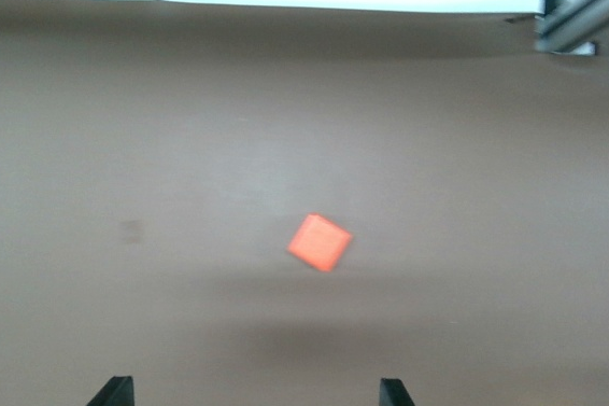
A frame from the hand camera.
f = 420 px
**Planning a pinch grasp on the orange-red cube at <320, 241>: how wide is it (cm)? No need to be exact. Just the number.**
5

